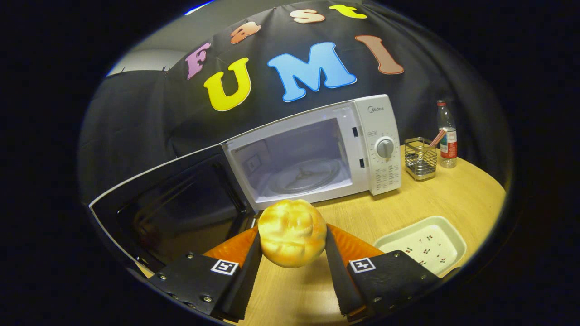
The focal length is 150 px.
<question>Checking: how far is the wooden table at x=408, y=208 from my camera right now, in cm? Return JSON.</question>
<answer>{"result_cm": 22.0}</answer>
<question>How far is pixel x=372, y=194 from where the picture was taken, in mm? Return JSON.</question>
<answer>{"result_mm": 308}</answer>
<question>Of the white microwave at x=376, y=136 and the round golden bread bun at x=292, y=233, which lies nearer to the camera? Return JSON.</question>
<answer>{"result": "round golden bread bun"}</answer>
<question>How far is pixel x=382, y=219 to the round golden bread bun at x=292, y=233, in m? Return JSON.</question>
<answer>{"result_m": 0.215}</answer>
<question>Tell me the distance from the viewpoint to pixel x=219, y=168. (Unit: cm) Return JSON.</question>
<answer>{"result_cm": 27.4}</answer>
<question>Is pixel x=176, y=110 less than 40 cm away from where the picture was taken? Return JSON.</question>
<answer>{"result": false}</answer>
